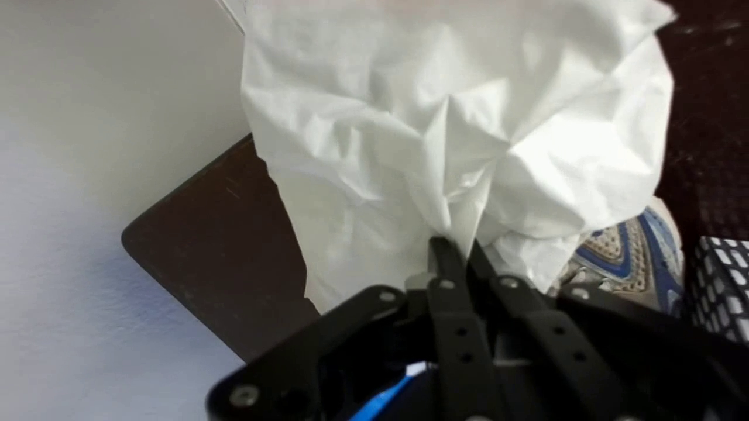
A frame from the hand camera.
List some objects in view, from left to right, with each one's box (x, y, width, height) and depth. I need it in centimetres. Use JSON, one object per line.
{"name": "blue beige sneaker", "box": [559, 198, 125, 118], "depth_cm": 21.8}
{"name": "black white patterned box", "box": [685, 237, 64, 106], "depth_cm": 22.9}

